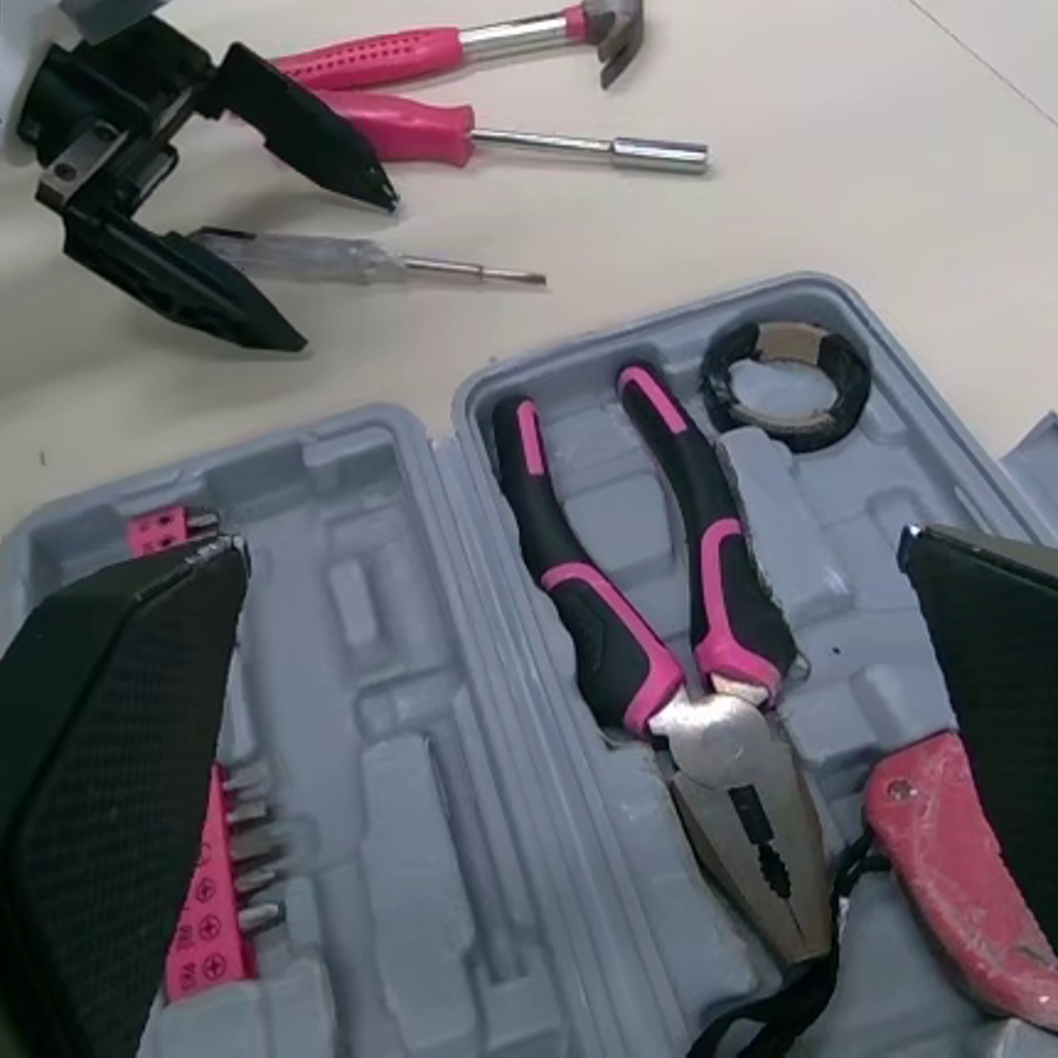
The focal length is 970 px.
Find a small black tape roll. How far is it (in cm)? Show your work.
Pixel: (803, 343)
Edges: (703, 358), (864, 405)
Apparent size = sqrt((864 - 703)^2 + (405 - 358)^2) = 168 px
Real size ≈ 4.4 cm
Depth = focal length * real size / apparent size = 970 * 4.4 / 168 = 25.4 cm
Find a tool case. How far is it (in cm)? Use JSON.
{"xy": [495, 891], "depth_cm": 19.8}
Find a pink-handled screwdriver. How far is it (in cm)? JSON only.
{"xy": [404, 129], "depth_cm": 36.3}
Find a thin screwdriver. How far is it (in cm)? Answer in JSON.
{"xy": [266, 257], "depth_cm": 34.1}
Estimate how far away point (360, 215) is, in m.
0.36
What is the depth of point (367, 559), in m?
0.25
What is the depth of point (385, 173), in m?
0.35
